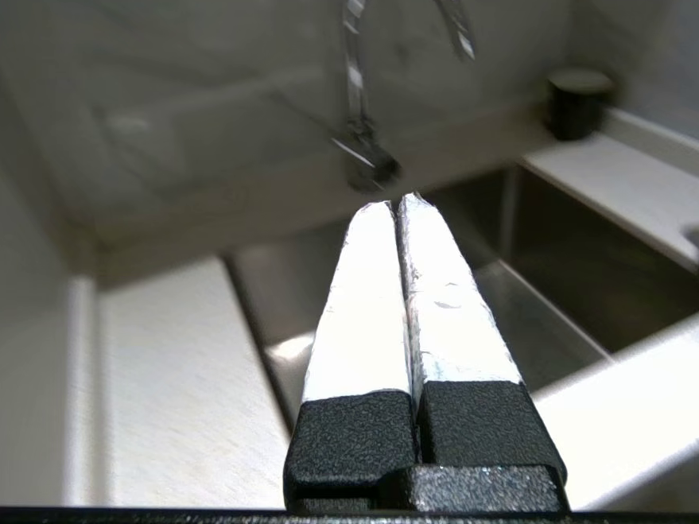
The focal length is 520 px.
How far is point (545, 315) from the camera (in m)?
0.870
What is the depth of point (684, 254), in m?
0.618
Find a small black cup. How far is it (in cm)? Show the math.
Pixel: (582, 87)
Edge pixels: (578, 139), (581, 67)
Span in pixels = sqrt((581 - 578)^2 + (139 - 67)^2) = 72 px
Physical span: about 11.8 cm
Depth = focal length * physical span / span in pixels = 520 * 11.8 / 72 = 85.2 cm
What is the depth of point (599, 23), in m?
0.833
